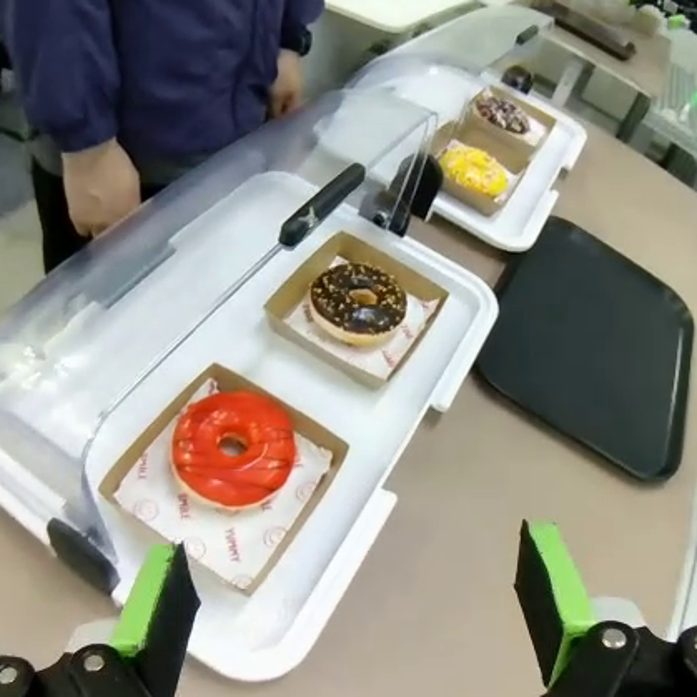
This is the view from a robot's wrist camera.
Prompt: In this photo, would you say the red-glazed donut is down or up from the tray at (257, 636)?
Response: Up

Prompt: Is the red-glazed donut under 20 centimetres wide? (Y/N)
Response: Y

